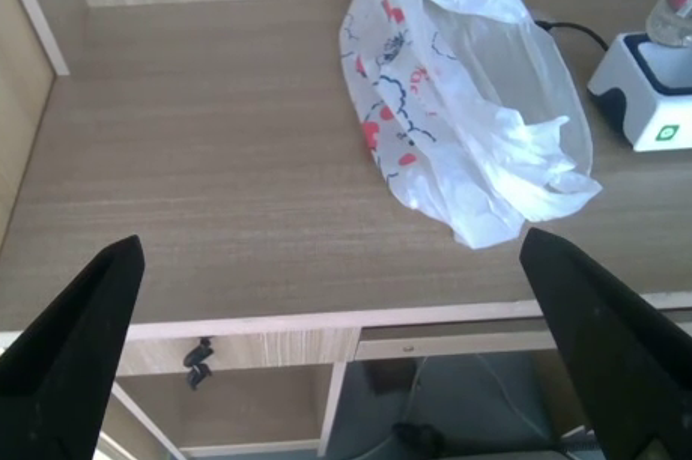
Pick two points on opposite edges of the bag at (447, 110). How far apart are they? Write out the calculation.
True size ≈ 21.6 cm
Edge pixels: (365, 140), (566, 68)
Size in the image = √((566 - 365)² + (140 - 68)²) = 214 px
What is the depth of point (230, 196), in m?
0.461
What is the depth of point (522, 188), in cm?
35.8
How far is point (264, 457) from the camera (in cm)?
99.6
